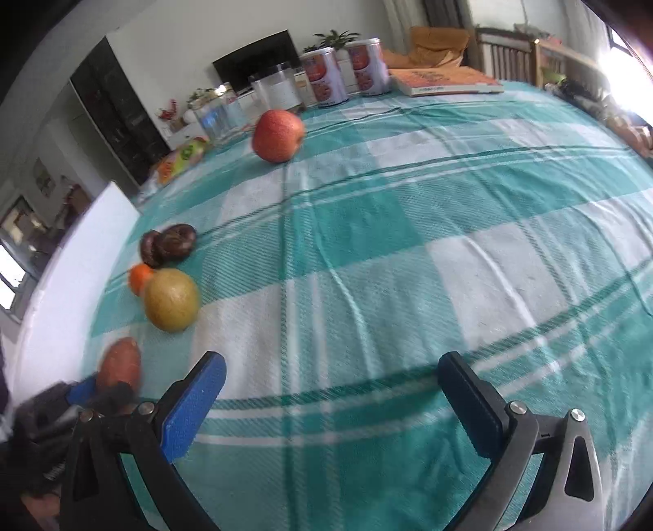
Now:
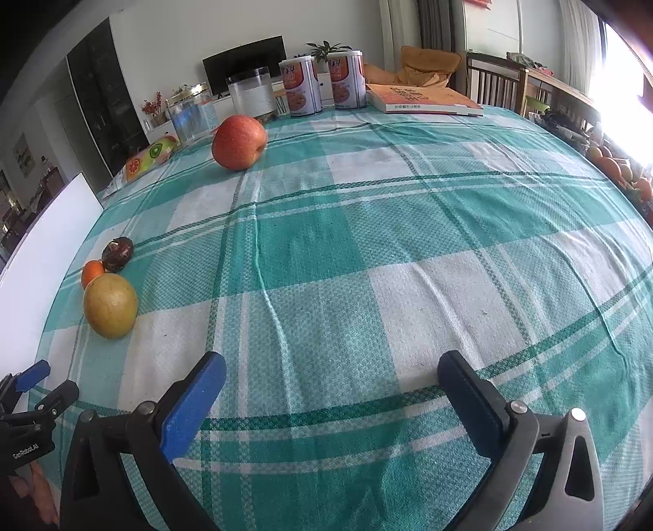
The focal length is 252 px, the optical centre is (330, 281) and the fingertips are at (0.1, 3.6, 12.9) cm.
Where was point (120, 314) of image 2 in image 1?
[183, 306]
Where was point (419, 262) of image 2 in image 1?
[469, 235]
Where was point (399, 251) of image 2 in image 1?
[450, 226]
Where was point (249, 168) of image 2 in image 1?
[290, 159]
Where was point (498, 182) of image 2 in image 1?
[528, 157]
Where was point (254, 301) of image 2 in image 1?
[322, 279]
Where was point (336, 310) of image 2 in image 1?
[403, 281]
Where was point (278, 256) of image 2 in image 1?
[339, 238]
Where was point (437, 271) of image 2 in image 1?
[486, 242]
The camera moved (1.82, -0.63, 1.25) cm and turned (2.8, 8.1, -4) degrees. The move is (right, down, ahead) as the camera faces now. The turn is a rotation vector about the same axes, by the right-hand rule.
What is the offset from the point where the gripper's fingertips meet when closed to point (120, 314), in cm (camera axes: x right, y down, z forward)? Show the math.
Same point in image 1: (183, 306)
Lens distortion: too large to triangulate
Depth by eye ≈ 12.9 cm
Right of the camera ≈ -14.6 cm
Down from the camera ≈ 2.4 cm
From the fingertips = (right, down, depth) − fingertips = (-14.6, 2.4, 12.9) − (0.1, 3.6, 12.9) = (-14.7, -1.2, 0.0) cm
Between the fingers? no
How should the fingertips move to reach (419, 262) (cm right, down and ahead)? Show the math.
Same point in image 1: (469, 235)
Lens distortion: too large to triangulate
Depth by eye ≈ 14.9 cm
Right of the camera ≈ 5.5 cm
Down from the camera ≈ -1.2 cm
From the fingertips = (right, down, depth) − fingertips = (5.5, -1.2, 14.9) − (0.1, 3.6, 12.9) = (5.4, -4.8, 2.0) cm
Between the fingers? no
